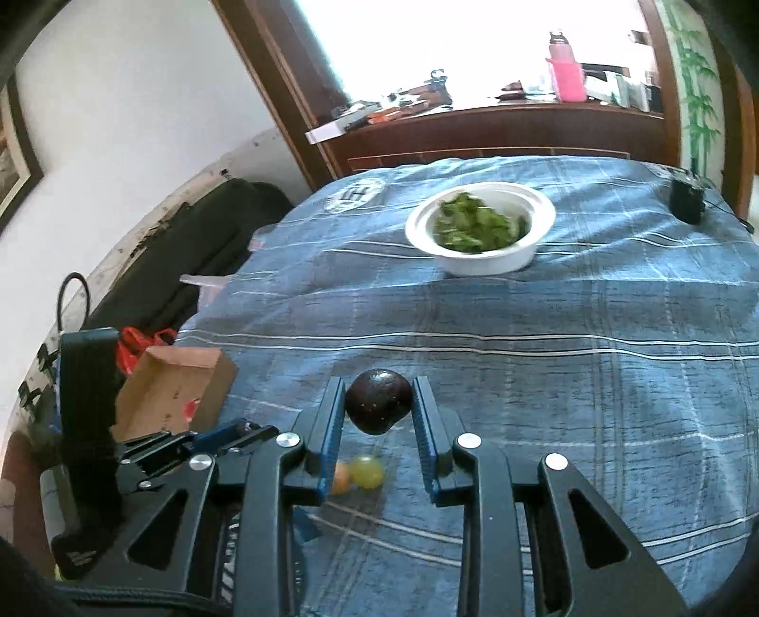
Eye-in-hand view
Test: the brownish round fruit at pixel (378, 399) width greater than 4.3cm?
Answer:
no
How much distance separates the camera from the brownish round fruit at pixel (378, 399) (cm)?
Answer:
11.6cm
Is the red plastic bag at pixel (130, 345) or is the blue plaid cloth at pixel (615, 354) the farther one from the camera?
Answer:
the red plastic bag
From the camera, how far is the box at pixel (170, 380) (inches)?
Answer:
13.4in
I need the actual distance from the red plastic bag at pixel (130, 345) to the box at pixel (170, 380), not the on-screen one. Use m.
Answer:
0.781m
